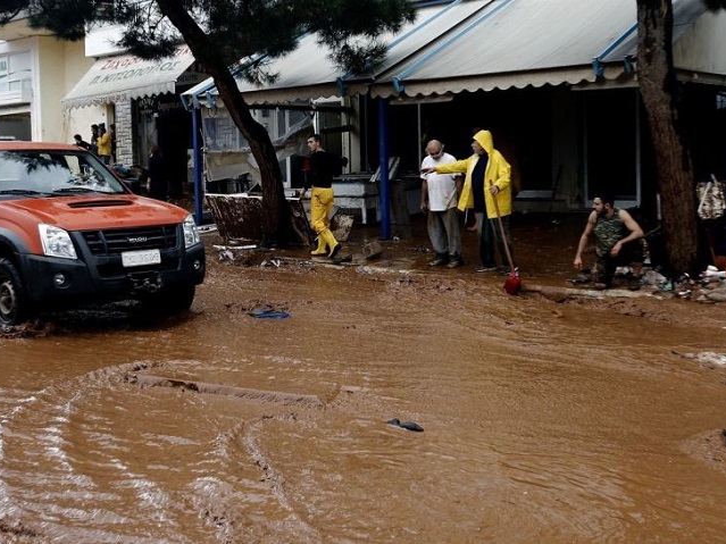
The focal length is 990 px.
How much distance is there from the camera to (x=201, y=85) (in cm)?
1715

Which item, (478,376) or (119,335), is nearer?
(478,376)

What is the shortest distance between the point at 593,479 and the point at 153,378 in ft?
10.8

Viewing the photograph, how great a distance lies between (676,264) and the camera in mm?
10818

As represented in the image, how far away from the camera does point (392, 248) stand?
48.0 ft

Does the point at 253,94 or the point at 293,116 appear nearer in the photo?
the point at 253,94

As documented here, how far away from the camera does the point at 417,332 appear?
8.85 m

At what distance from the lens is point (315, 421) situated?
5.92m

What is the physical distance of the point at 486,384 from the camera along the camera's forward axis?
695 centimetres

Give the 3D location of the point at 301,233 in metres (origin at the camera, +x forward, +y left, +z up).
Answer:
(15.12, 0.94, 0.59)

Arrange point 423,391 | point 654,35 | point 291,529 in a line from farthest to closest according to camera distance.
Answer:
point 654,35, point 423,391, point 291,529

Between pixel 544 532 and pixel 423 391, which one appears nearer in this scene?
pixel 544 532

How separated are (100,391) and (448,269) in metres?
6.54

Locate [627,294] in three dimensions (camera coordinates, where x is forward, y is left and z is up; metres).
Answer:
(10.58, -2.79, -0.24)

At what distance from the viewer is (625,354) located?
7926mm

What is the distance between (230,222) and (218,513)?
1192 cm

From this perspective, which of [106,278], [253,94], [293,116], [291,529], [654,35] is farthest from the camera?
[293,116]

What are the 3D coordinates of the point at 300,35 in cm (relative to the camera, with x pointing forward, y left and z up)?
(1464, 93, 351)

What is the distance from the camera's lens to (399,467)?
16.7ft

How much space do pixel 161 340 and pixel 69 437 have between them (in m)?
2.86

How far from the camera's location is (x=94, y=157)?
10.1 meters

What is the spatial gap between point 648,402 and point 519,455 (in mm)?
1548

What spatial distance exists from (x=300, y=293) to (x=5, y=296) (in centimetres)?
349
